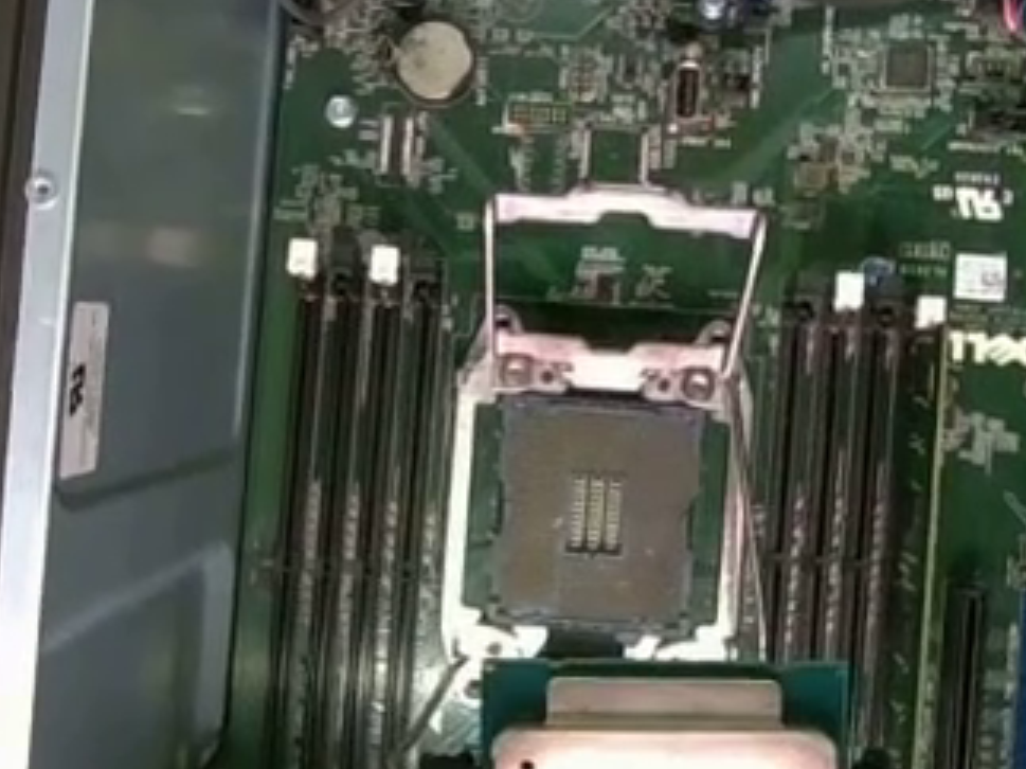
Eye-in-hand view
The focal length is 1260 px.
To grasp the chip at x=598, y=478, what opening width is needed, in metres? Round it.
0.05 metres

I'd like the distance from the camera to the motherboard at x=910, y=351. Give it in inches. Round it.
12 inches

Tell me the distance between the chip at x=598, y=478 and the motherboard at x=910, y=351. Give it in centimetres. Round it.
8 centimetres

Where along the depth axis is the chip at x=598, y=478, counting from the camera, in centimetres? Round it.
32 centimetres

